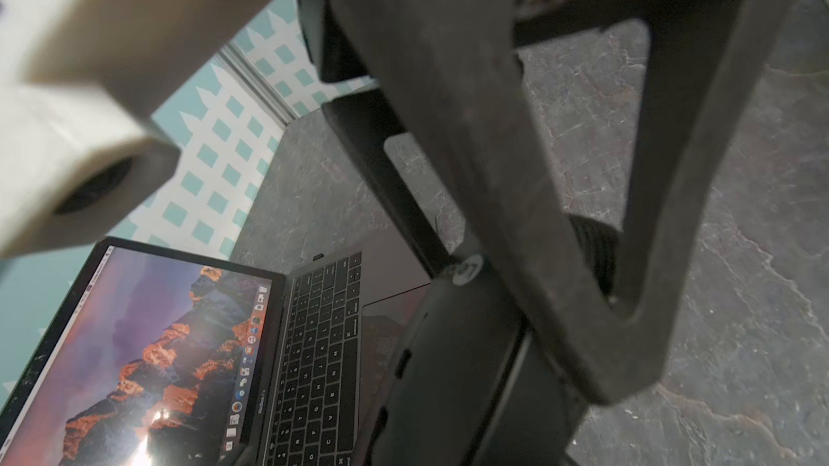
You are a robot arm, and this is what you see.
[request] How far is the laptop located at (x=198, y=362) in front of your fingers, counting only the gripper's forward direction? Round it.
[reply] 9 inches
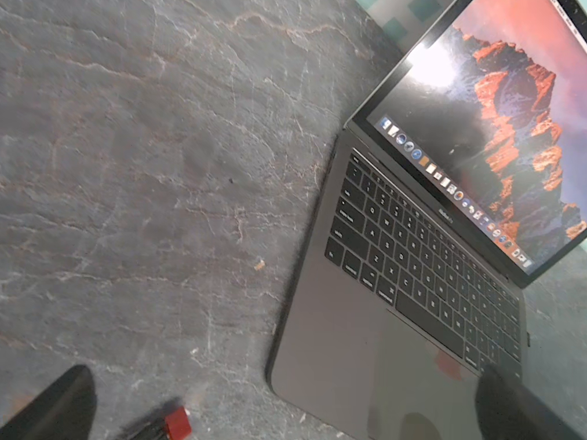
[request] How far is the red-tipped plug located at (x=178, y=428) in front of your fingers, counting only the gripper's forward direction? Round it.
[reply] 2 inches
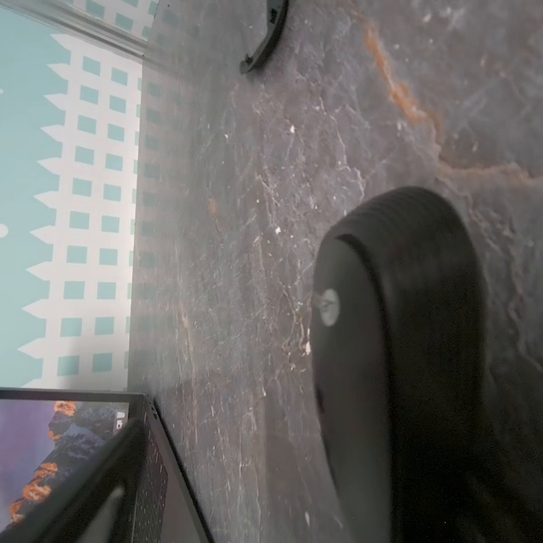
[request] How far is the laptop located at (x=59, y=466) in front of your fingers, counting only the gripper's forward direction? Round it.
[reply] 6 inches
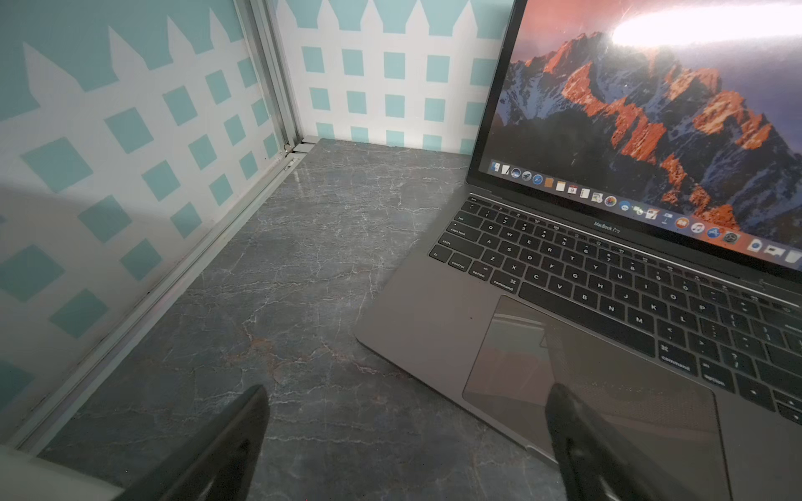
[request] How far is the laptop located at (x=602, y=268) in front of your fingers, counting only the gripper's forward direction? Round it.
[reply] 6 inches
